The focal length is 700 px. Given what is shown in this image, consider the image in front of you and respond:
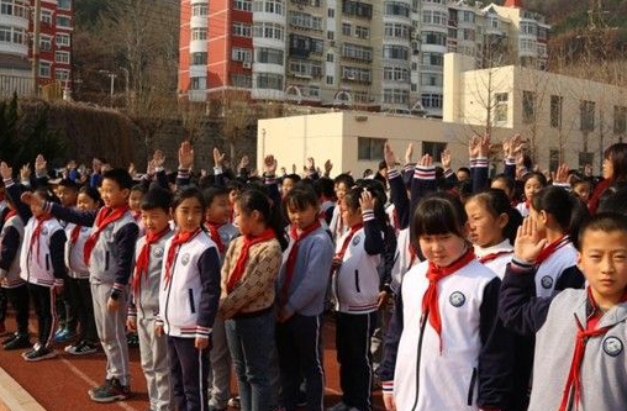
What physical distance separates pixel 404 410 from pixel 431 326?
1.27 feet

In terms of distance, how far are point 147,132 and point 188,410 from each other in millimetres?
32705

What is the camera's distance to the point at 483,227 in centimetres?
346

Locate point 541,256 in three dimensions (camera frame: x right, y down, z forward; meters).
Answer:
(0.96, 0.21, 2.89)

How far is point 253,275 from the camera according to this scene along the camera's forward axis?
4.83 m

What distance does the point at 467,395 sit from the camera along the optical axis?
296 cm

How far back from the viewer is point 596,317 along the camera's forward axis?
2437 millimetres

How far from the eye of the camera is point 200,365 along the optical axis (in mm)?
4609

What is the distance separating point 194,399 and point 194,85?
53.1 meters

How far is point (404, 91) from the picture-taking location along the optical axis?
208 feet

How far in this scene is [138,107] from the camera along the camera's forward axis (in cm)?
3646

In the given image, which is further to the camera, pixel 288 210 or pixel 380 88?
pixel 380 88

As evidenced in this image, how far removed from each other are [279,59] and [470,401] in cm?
5374

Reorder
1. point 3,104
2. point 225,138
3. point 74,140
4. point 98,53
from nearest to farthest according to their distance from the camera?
point 3,104 < point 74,140 < point 225,138 < point 98,53

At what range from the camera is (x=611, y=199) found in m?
2.78

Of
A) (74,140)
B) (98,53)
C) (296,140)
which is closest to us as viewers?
(74,140)

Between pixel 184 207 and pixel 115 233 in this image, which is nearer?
pixel 184 207

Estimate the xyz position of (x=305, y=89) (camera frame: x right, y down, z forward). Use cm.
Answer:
(-63, -966, 5842)

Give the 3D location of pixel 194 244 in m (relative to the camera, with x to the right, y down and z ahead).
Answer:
(-0.79, 0.26, 4.75)

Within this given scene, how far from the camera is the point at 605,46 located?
97.3 ft

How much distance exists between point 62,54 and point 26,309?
58.5 meters

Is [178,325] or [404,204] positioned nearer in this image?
[178,325]

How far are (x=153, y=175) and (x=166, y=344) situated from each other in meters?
4.67
